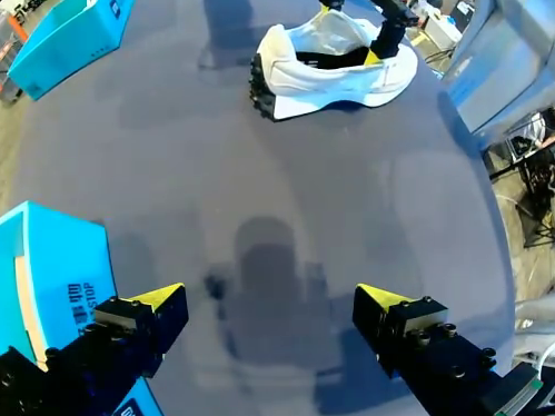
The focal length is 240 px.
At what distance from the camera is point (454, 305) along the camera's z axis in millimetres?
259

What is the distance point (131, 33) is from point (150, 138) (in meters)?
0.348

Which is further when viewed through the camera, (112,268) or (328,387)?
(112,268)

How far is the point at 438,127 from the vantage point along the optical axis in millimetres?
323

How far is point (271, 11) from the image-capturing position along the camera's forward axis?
37.4cm

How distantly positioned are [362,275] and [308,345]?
10.6cm

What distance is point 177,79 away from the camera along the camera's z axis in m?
0.320

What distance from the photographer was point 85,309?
0.172m

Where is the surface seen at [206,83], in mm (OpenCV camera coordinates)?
(-111, -193, 319)

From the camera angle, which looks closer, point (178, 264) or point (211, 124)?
point (178, 264)

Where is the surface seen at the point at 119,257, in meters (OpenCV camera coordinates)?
(-0.208, 0.068, 0.256)

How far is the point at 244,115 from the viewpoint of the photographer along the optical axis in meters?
0.307

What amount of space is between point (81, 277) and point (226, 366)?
19.9 cm

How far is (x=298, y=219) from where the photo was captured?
27.8 centimetres

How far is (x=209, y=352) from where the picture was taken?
9.34 inches

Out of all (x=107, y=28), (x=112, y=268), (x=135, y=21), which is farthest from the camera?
(x=135, y=21)

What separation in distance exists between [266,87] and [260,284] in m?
0.235

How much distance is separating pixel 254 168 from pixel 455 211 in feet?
1.024

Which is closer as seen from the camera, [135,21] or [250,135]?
[250,135]

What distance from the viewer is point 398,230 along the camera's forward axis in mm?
280

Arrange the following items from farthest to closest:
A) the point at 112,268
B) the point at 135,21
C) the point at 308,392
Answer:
the point at 135,21
the point at 112,268
the point at 308,392

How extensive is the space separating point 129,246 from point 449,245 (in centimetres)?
44.8

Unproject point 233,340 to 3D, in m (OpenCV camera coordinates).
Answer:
(-0.051, 0.157, 0.242)
